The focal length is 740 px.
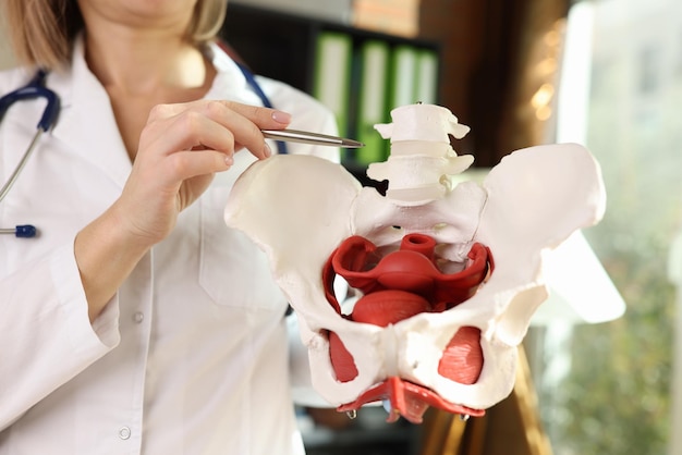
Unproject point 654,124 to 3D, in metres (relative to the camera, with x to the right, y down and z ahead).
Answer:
(0.80, -0.26, 1.87)

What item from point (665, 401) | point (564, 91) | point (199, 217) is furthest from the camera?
point (564, 91)

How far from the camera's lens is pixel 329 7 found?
2.09 metres

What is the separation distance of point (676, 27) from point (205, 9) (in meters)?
1.26

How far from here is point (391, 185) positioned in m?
0.66

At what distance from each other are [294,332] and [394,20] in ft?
5.10

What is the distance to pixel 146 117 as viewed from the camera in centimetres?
100

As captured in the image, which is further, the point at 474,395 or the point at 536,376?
the point at 536,376

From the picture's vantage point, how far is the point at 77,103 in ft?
3.21

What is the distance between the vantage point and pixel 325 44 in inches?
74.1

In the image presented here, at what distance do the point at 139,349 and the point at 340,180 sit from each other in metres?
0.35

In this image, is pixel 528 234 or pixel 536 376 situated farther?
pixel 536 376

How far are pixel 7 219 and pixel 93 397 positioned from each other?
0.24 meters

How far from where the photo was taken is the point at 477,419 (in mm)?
1972

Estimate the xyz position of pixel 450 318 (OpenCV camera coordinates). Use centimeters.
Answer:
(8, 7, 57)

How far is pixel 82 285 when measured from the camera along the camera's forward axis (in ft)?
2.58

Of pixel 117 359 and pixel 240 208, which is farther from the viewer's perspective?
pixel 117 359

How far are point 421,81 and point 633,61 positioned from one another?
566 mm

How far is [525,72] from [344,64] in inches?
26.0

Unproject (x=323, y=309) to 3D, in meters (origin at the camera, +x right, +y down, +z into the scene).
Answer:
(-0.02, 0.07, 0.62)

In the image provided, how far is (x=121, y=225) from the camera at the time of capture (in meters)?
0.75

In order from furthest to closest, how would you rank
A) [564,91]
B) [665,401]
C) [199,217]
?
[564,91] > [665,401] > [199,217]

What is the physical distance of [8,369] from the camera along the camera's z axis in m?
0.81
